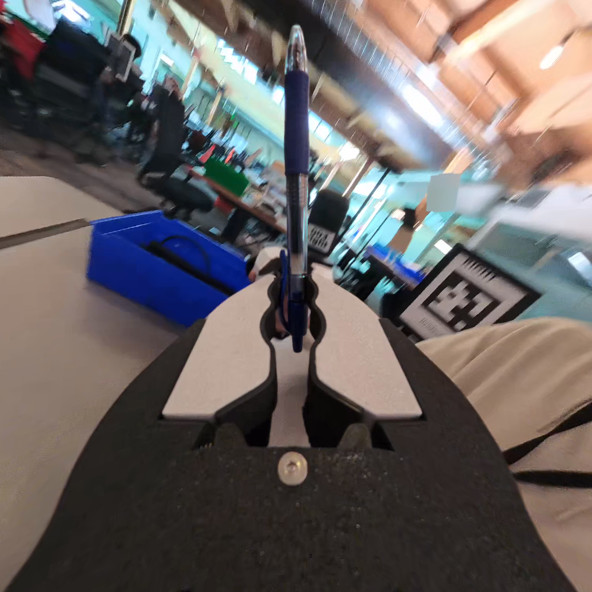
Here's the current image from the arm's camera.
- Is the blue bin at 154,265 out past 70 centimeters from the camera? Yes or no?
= no
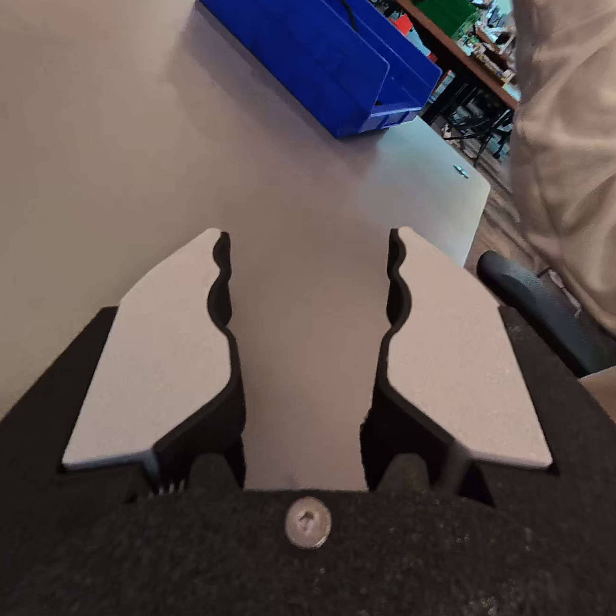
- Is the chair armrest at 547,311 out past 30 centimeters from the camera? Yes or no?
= yes
